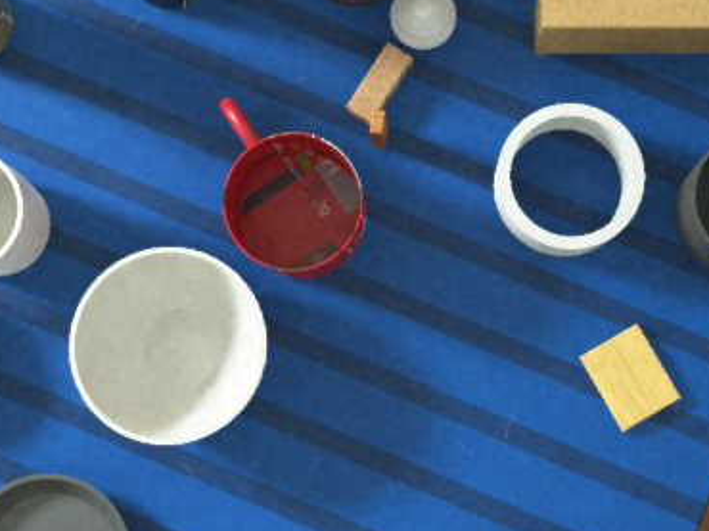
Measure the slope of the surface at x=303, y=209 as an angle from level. approx. 0 degrees
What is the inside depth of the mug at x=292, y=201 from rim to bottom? approx. 7.2cm
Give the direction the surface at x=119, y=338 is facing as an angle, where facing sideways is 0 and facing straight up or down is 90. approx. 44 degrees
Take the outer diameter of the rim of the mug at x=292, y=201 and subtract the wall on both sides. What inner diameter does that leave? approx. 8.2cm
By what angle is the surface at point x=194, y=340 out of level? approx. 0 degrees
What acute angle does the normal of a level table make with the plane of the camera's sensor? approx. 84 degrees
